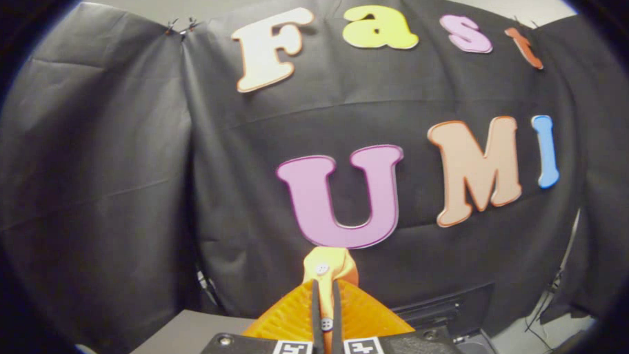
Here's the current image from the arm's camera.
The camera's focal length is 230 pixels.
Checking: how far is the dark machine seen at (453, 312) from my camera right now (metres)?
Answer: 0.518 metres.
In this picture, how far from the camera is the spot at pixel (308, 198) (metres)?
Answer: 0.539 metres.
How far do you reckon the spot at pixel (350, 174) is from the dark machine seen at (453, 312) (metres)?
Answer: 0.652 metres.
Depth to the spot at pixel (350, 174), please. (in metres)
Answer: 0.524 metres.
